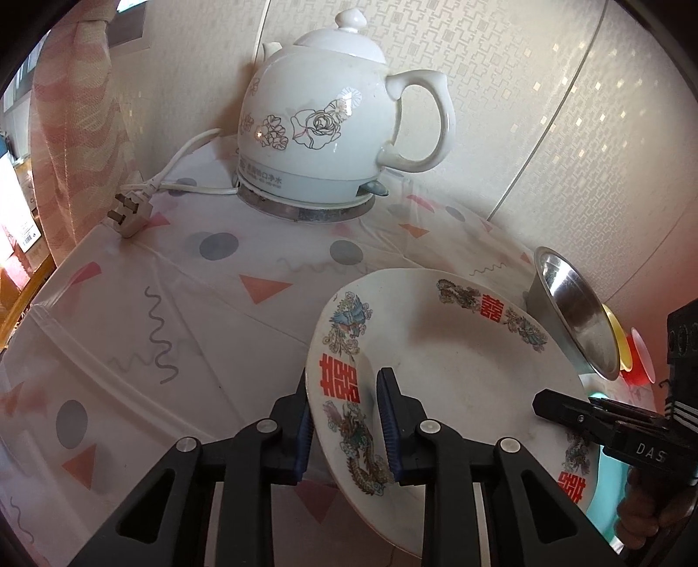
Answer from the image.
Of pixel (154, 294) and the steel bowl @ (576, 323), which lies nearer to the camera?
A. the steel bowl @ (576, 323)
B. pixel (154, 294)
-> B.
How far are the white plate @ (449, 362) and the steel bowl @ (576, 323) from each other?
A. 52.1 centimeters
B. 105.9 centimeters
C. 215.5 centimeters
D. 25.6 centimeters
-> D.
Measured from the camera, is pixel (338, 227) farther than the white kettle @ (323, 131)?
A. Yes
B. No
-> A.
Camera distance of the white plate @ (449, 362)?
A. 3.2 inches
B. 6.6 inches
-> B.
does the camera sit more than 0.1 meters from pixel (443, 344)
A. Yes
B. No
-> A.
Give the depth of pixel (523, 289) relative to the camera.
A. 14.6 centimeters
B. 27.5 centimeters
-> B.
